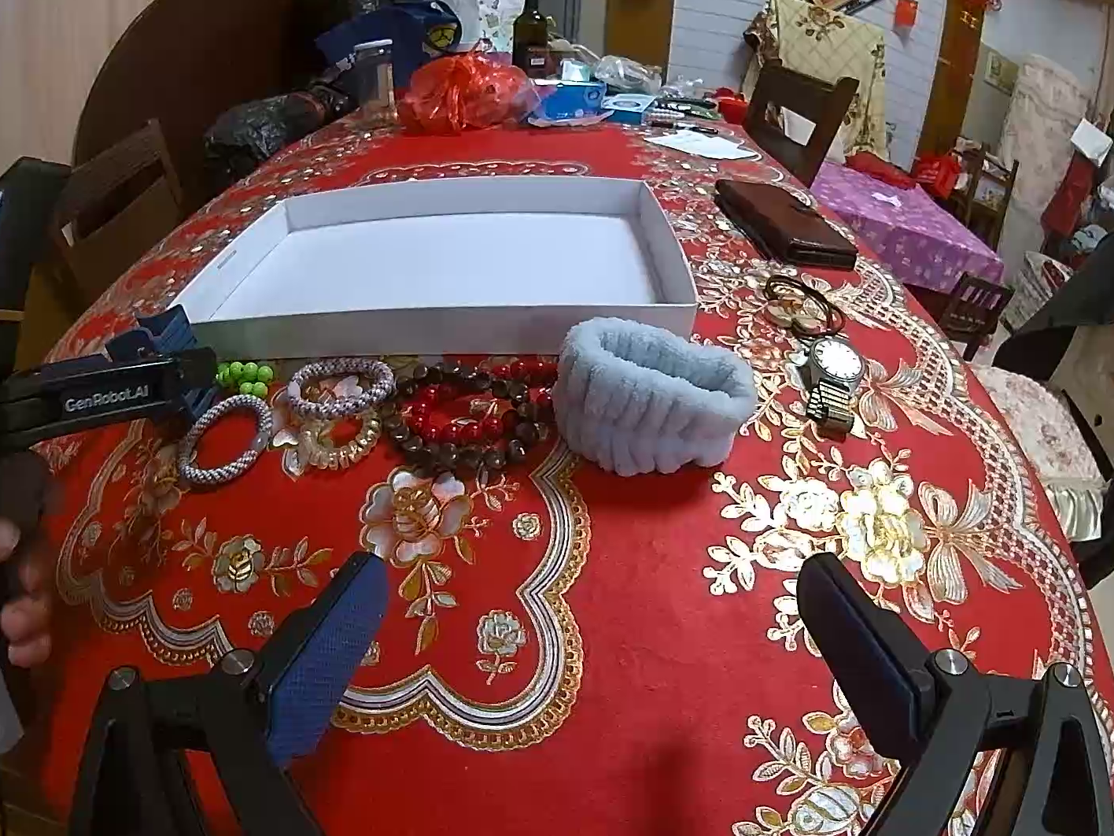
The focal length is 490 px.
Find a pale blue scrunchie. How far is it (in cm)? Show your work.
Location: (640, 397)
Endpoints: (559, 376), (736, 432)
Size in the image = sqrt((736 - 559)^2 + (432 - 376)^2) = 186 px
True size ≈ 7.2 cm
Depth = focal length * true size / size in the image = 490 * 7.2 / 186 = 19.0 cm
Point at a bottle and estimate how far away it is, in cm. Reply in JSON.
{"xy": [531, 53], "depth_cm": 80.5}
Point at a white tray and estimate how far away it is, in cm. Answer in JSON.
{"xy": [461, 263], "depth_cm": 32.2}
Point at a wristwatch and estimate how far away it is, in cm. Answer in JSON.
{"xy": [832, 369], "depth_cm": 24.3}
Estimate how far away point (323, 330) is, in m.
0.229
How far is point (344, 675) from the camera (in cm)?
8.2
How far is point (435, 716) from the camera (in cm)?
12.7
